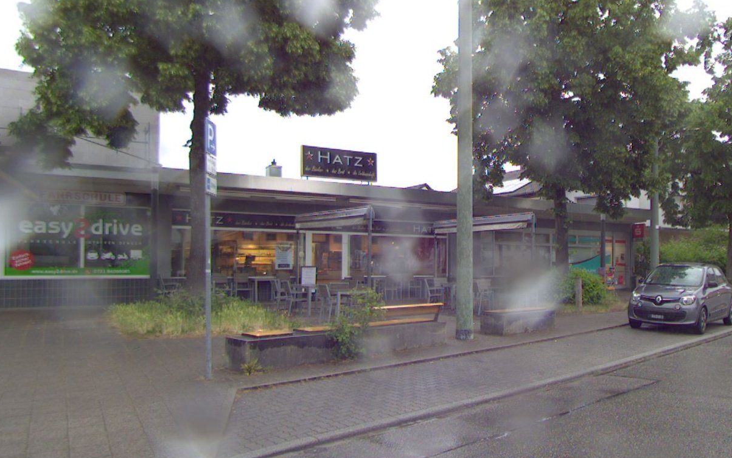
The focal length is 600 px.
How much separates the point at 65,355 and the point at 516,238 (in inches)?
782

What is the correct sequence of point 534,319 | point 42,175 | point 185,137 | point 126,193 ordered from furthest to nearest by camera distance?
point 126,193
point 42,175
point 185,137
point 534,319

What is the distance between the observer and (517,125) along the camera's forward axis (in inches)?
697

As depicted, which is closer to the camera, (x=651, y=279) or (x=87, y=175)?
(x=651, y=279)

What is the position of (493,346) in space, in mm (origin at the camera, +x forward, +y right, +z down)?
(10179, 2228, 1960)

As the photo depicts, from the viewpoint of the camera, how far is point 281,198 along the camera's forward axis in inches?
832

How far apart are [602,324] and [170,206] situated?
13429mm

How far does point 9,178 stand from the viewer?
1753 centimetres

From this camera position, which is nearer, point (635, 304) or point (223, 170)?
point (635, 304)

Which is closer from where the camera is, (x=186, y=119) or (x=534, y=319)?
(x=534, y=319)

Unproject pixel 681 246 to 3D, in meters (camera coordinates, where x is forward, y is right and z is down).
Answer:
(29.95, 16.61, 0.89)

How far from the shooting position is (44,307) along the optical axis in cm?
1646

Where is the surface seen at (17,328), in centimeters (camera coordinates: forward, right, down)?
(1220, -663, 185)

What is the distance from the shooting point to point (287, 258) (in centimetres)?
2128

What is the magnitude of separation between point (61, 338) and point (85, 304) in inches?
262

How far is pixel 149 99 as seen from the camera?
38.6ft

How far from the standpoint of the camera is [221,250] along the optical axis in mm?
25874

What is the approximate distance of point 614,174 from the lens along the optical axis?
19.1 metres

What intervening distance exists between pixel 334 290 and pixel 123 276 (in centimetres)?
817

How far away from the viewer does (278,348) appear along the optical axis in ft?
27.7

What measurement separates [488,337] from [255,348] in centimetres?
467

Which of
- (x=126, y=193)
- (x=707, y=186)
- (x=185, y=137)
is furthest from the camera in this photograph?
(x=707, y=186)

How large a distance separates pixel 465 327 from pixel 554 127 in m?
9.93
